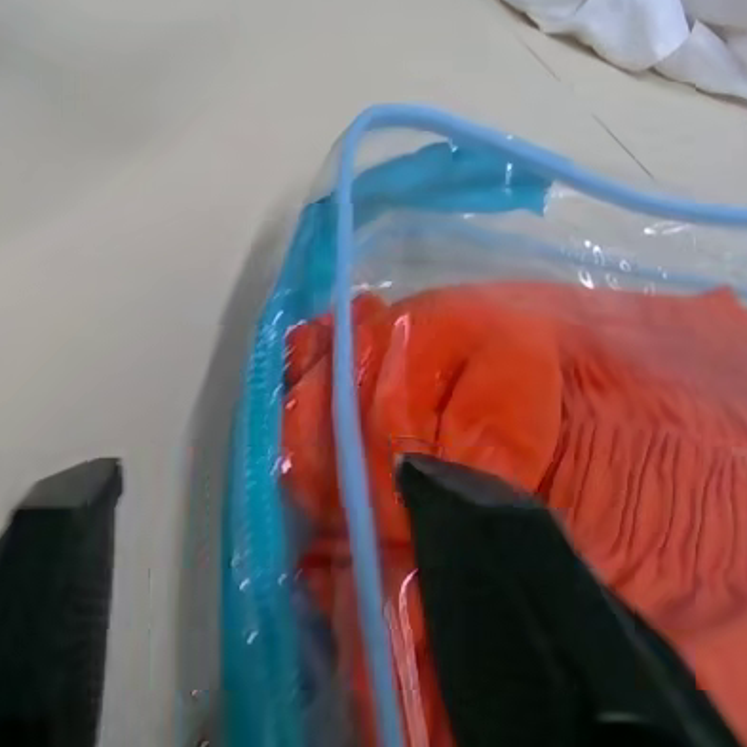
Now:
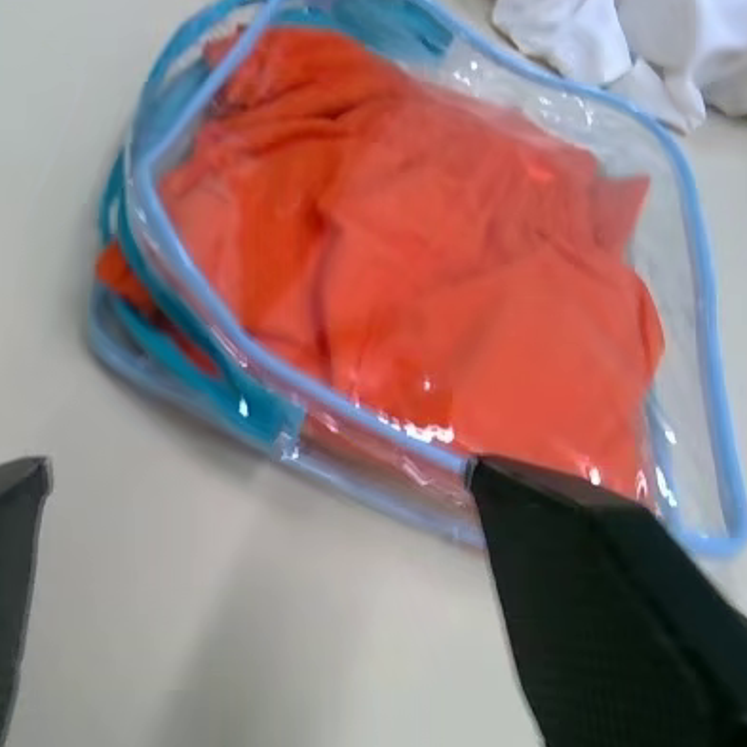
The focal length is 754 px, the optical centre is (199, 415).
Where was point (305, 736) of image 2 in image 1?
out of view
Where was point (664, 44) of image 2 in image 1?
[730, 5]
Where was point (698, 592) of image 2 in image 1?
on the gripper
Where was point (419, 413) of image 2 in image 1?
out of view
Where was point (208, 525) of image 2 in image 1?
out of view
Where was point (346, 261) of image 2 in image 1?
hidden
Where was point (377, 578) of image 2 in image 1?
out of view
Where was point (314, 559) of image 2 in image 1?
out of view
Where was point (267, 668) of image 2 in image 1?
out of view
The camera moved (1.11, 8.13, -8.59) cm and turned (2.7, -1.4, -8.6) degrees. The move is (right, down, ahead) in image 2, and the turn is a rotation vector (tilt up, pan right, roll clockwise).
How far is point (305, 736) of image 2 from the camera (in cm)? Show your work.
In image 1: out of view, so can't triangulate
Depth by eye ≈ 15.3 cm
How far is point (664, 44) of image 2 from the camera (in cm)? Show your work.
In image 1: (730, 5)
Lens distortion: too large to triangulate
Depth by eye ≈ 44.6 cm
